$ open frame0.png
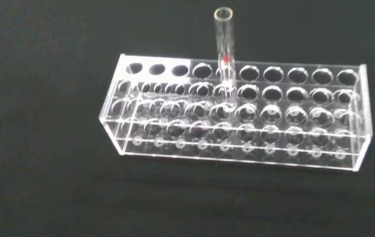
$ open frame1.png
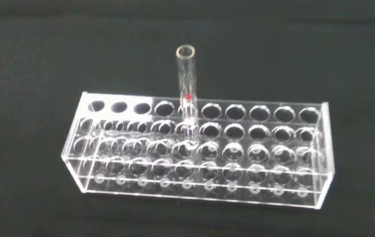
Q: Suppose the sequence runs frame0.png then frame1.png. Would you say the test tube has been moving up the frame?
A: no
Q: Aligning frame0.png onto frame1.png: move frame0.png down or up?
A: down
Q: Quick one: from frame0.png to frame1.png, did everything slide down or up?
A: down
